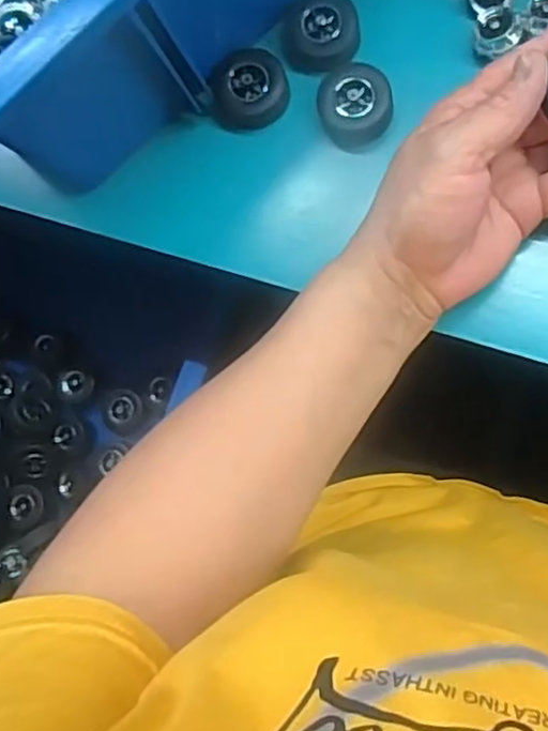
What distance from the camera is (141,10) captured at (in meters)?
0.295

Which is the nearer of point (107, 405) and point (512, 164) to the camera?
point (512, 164)

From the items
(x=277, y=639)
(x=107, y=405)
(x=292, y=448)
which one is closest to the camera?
(x=277, y=639)

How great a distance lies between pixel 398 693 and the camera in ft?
0.679

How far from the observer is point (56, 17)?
0.288 meters

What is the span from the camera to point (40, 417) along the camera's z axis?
0.627 m

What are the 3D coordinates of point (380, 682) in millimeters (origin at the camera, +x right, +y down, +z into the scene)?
(33, 94, 211)

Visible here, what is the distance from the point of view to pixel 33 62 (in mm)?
287

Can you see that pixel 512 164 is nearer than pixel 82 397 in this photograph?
Yes

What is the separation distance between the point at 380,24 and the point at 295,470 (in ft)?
0.789

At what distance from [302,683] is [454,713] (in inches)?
1.79

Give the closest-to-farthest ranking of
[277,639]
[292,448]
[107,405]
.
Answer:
1. [277,639]
2. [292,448]
3. [107,405]

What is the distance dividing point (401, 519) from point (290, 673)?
211mm

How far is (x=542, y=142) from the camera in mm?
318

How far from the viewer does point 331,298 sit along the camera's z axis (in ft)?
1.012

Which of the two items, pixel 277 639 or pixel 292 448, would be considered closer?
pixel 277 639

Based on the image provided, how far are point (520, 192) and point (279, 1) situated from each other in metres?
0.170

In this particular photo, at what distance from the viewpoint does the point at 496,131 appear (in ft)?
0.927

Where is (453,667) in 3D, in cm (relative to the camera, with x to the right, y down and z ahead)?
(5.7, 9.4, 21.9)

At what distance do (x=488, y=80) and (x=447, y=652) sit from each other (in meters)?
0.232

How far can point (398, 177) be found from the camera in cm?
29.7

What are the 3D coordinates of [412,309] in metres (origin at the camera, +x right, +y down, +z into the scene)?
(0.063, -0.025, 0.312)

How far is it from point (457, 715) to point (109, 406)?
18.40 inches
